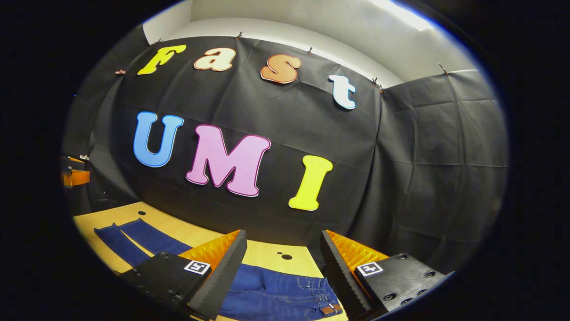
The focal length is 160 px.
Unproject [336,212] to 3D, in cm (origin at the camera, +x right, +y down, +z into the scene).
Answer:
(27.5, 30.9, 72.7)

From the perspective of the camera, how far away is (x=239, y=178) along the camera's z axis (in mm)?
637

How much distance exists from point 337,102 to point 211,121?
62.4 cm

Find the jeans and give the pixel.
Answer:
[272,292]

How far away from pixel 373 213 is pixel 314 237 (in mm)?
357

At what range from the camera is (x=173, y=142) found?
59.2 centimetres

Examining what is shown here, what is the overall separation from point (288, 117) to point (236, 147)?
10.82 inches

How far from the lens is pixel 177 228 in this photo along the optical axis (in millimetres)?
573

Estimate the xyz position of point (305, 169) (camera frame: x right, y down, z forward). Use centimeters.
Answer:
(9.3, 4.4, 68.3)

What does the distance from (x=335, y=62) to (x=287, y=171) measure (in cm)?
79.2

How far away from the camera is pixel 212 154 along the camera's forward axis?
614 mm

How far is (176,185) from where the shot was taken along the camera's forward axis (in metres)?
0.61

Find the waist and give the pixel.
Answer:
(321, 297)

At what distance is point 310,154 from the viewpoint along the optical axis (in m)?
0.68

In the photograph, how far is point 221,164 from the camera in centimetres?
62.2

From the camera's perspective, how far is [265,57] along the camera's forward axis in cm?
62.2
